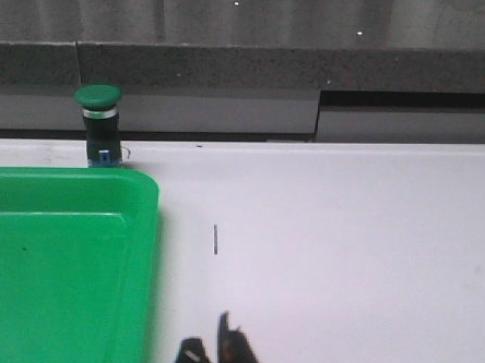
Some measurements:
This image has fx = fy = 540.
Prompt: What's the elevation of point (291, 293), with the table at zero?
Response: It's 0.0 centimeters up.

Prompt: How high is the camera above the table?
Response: It's 23.5 centimeters up.

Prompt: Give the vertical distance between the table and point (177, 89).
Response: Its height is 5.4 centimeters.

